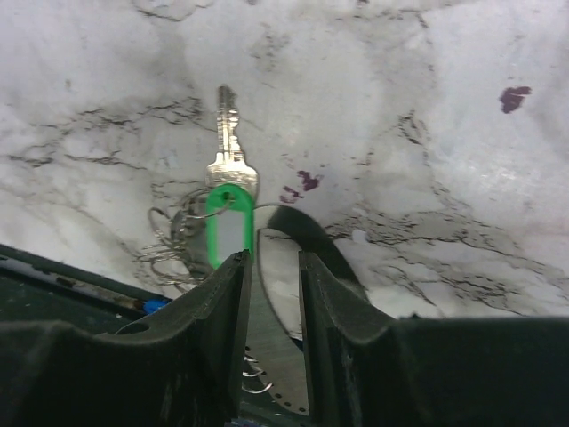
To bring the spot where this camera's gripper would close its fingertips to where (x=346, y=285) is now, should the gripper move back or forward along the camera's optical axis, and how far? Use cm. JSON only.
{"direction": "forward", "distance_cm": 1.8}

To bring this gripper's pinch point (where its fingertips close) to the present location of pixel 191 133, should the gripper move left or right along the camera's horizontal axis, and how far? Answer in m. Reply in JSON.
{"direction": "left", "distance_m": 0.037}

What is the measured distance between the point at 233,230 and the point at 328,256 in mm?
47

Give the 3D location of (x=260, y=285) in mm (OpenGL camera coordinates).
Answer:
(-14, -36, -181)

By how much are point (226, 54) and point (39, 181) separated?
13.5 cm

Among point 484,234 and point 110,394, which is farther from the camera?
point 484,234

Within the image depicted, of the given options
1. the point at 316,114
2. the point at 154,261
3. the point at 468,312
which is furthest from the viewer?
the point at 154,261

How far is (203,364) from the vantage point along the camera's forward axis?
6.9cm

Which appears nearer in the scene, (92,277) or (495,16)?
(495,16)

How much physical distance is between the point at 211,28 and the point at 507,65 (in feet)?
0.347

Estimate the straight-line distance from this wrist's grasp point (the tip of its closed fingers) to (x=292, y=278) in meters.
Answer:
0.030

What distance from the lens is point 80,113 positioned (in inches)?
6.52

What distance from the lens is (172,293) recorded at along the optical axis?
20.3cm

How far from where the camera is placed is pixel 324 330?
0.069 metres

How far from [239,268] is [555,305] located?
133 mm

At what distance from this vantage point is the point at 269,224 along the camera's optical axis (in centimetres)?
16.4

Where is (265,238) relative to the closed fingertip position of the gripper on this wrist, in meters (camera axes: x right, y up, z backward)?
(-0.005, 0.009, -0.019)

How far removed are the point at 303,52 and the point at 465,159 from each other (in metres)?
0.072

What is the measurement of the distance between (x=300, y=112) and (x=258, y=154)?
0.086 ft

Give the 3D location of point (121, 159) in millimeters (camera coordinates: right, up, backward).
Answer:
(-82, 28, -171)

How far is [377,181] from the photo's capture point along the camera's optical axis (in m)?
0.142

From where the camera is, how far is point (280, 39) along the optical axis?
12.8 centimetres

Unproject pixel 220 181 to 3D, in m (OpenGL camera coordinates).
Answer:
(-0.031, 0.016, -0.161)

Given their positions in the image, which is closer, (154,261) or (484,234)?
(484,234)

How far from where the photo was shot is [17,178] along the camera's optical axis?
196mm

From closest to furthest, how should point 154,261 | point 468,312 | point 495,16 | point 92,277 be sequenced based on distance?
point 495,16 < point 468,312 < point 154,261 < point 92,277

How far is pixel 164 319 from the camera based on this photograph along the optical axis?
0.079 metres
